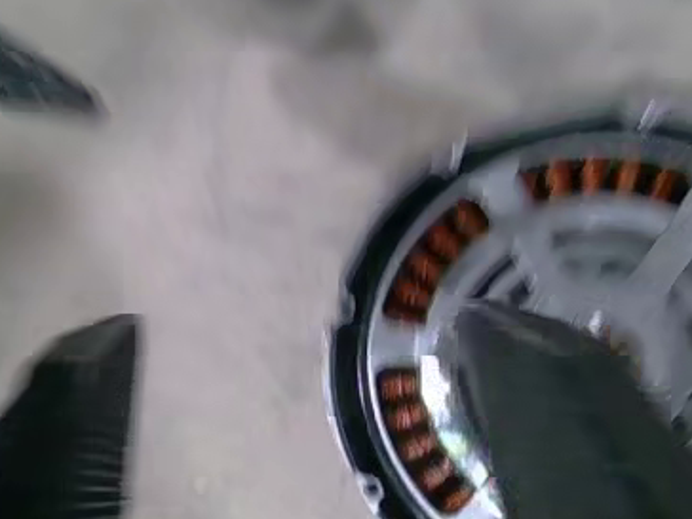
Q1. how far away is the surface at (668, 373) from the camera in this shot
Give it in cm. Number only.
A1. 15.3

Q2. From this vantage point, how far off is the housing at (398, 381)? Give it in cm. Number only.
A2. 15.9

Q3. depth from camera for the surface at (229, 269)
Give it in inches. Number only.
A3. 7.5

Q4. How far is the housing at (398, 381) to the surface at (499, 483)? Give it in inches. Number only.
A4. 2.6

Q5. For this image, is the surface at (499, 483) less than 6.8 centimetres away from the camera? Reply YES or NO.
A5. NO.

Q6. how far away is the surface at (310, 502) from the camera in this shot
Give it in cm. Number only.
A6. 17.6

